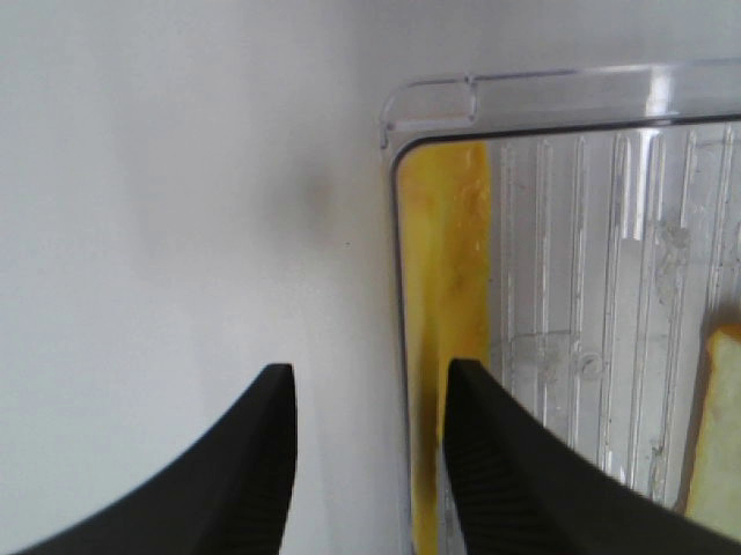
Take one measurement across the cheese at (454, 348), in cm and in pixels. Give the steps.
True size: about 2.7 cm
Edges: (405, 348), (488, 348)
Apparent size = 488 - 405 = 83 px
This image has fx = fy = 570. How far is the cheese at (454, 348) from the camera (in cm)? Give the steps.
Distance from the camera = focal length * true size / apparent size = 570 * 2.7 / 83 = 18.5 cm
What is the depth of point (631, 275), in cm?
18.7
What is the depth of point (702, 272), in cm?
18.7
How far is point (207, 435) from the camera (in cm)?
8.8
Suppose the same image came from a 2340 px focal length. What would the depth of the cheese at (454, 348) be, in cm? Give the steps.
Distance from the camera = focal length * true size / apparent size = 2340 * 2.7 / 83 = 76.1 cm
